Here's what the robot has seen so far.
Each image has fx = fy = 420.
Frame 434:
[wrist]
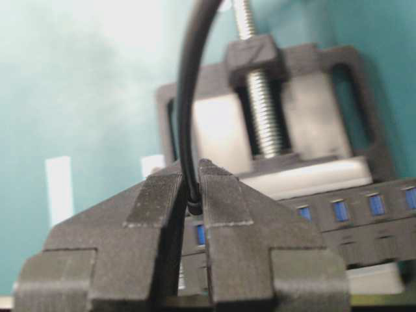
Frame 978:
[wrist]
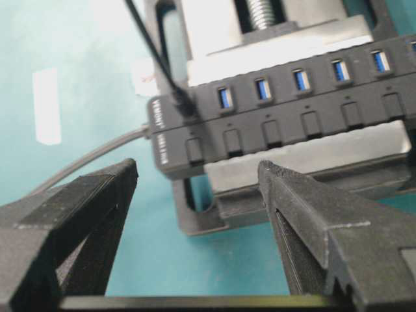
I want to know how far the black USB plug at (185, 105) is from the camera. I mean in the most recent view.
~21.6 centimetres
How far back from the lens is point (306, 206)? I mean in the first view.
~24.8 centimetres
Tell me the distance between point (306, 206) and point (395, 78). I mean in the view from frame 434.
~14.2 centimetres
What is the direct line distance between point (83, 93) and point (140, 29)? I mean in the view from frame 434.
~7.3 centimetres
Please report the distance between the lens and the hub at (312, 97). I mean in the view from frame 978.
~22.0 centimetres
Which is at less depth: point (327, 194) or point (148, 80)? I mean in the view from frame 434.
point (327, 194)
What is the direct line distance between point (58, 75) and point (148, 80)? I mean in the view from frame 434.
~8.1 centimetres
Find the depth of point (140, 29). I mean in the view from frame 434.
~36.5 centimetres
